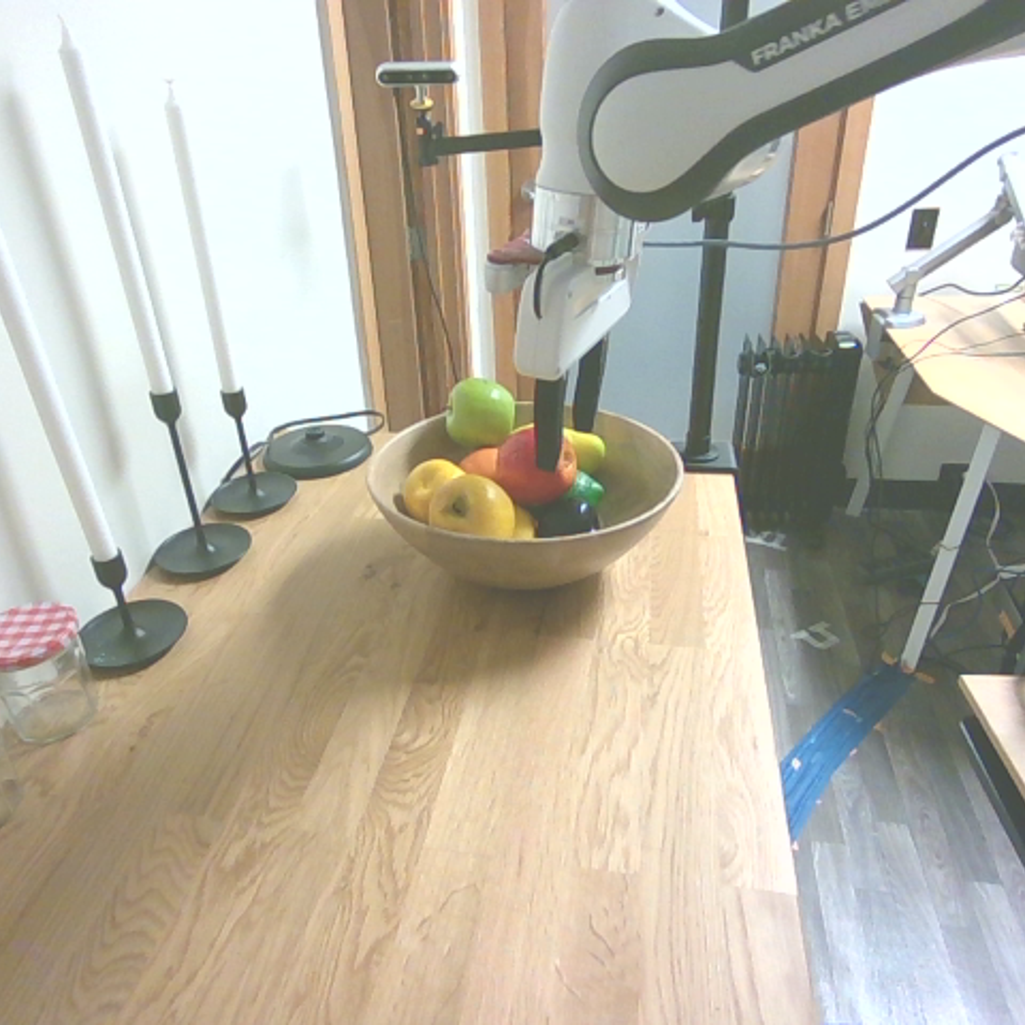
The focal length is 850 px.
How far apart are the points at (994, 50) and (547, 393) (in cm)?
34.4
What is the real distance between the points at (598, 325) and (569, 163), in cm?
13.4
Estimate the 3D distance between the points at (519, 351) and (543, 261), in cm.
6.6
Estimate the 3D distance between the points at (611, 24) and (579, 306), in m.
0.184
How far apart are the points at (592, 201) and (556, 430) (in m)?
0.176
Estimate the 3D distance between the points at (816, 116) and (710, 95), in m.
0.057
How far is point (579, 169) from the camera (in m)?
0.601
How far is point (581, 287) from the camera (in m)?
0.622
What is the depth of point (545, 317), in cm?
60.2
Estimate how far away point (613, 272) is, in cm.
65.1
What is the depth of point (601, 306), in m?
0.681
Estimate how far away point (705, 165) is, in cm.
47.7
